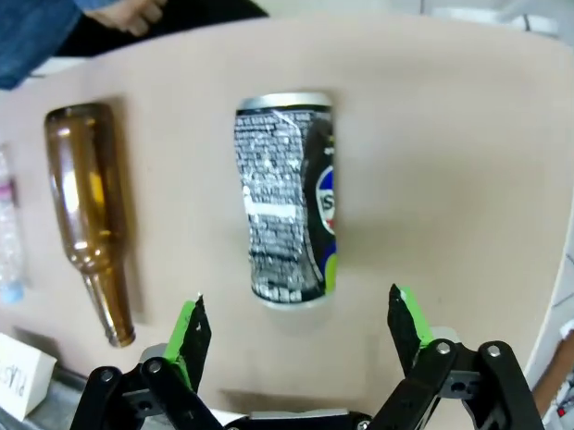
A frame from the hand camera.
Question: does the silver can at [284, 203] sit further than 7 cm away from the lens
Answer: Yes

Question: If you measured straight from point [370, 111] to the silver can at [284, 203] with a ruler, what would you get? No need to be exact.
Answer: 8 cm

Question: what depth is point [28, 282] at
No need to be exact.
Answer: 32 cm

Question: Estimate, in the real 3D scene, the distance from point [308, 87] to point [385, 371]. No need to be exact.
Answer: 21 cm

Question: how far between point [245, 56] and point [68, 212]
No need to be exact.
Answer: 16 cm

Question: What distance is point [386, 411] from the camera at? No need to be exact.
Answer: 7 cm

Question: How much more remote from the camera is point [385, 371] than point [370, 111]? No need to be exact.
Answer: 4 cm

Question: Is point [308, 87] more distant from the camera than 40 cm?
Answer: No

